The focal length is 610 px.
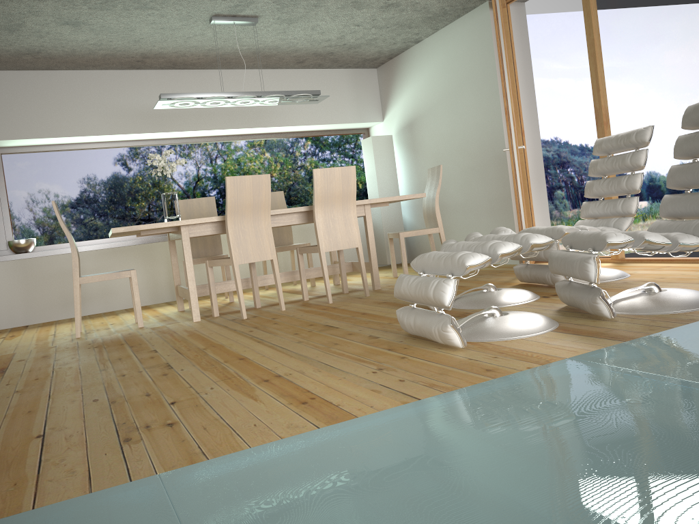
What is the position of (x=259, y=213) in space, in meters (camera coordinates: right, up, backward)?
(-0.66, 0.23, -4.46)

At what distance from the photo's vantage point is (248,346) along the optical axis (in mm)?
3201

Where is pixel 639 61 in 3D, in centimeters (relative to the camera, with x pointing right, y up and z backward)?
(212, 134, -442)

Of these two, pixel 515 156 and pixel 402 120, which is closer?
pixel 515 156

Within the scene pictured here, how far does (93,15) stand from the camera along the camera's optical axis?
15.5 ft

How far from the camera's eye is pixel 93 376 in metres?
2.95

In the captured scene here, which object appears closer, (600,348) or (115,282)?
(600,348)

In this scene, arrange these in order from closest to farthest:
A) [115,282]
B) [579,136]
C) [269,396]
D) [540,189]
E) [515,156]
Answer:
1. [269,396]
2. [515,156]
3. [540,189]
4. [115,282]
5. [579,136]

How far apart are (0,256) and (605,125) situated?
217 inches

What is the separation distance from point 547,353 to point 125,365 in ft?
6.86

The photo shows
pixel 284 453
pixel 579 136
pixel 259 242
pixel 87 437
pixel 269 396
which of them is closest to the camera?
pixel 284 453

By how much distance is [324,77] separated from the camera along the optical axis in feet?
23.7

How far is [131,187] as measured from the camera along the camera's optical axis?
6666 mm

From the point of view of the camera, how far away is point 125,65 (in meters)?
6.10

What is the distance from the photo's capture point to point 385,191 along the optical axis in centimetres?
706

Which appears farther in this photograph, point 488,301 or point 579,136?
point 579,136

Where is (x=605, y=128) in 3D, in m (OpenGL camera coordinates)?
(2.01, 0.91, -4.75)

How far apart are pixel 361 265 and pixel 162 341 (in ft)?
5.33

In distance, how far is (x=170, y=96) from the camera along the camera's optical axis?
4.91 metres

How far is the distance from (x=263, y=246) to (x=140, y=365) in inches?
62.0

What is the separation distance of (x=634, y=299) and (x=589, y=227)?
3.47 feet

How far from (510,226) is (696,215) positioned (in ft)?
9.16

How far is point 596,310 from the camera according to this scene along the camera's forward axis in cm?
272
